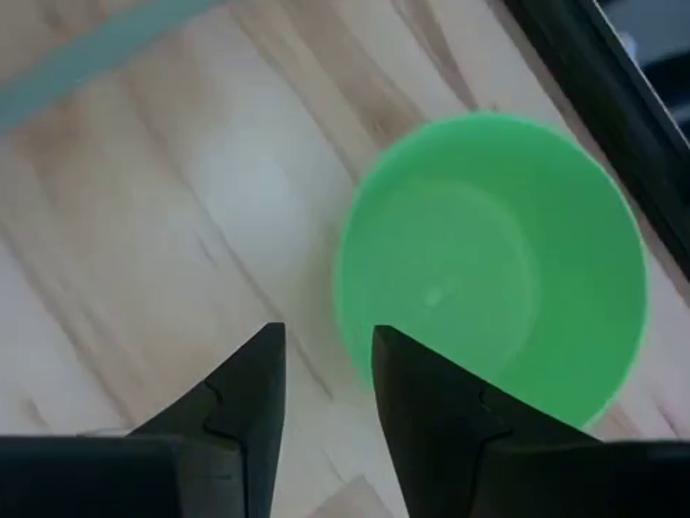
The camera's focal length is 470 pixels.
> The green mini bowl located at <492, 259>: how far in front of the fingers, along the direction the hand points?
about 4.0 in
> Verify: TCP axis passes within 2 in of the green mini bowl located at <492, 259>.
no
